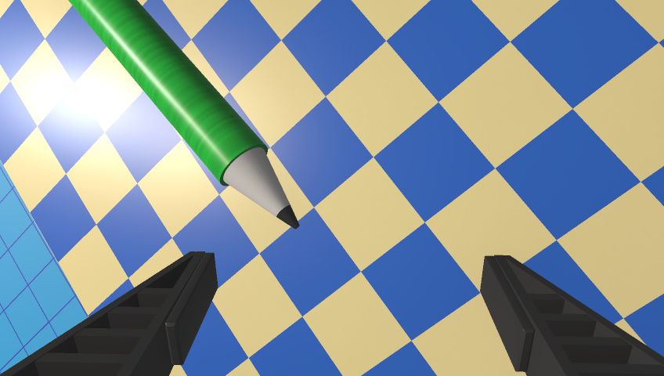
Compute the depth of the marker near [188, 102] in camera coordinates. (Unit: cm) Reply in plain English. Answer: From where the picture was taken, the marker near [188, 102] is about 12.8 cm away.
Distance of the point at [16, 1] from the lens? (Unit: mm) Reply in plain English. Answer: The point at [16, 1] lies at roughly 173 mm from the camera.
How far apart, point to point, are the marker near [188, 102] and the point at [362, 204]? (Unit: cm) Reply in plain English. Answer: In the real scene, the marker near [188, 102] and the point at [362, 204] are separated by 5.5 cm, point to point.
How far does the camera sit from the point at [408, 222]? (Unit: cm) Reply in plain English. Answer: In camera coordinates, the point at [408, 222] has a depth of 12.4 cm.
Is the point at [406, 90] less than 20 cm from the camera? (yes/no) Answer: Yes
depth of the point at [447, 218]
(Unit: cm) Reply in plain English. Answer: The point at [447, 218] lies at roughly 12.1 cm from the camera.
